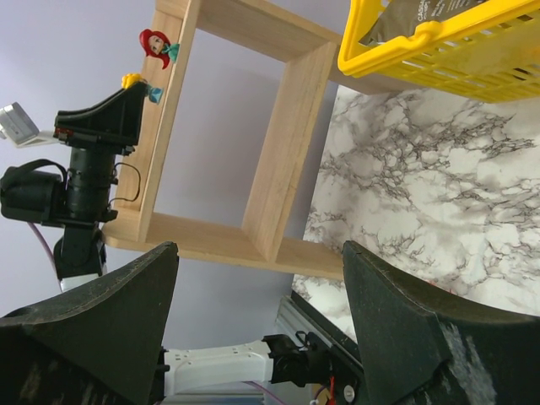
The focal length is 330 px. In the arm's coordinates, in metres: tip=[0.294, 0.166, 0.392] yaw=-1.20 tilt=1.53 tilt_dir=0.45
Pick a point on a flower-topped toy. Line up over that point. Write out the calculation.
Flower-topped toy: pixel (156, 44)
Spot straight below the gripper: right of the picture
Offset right in the picture ≈ -0.166 m
Offset up in the picture ≈ 0.376 m
Picture right, in the arm's axes = (cos(yaw), sin(yaw)) = (cos(-1.20), sin(-1.20)) = (0.362, -0.932)
Picture up, in the arm's axes = (-sin(yaw), cos(yaw)) = (0.932, 0.362)
Move = offset right × picture right + offset up × picture up = -0.166 × (0.362, -0.932) + 0.376 × (0.932, 0.362) = (0.290, 0.291) m
Target = tip + move = (0.294, 0.166) + (0.290, 0.291) = (0.584, 0.457) m
Distance to move = √(0.290² + 0.291²) = 0.411 m
Lined up before moving (within 0.02 m)? 0.411 ≥ 0.02, so no
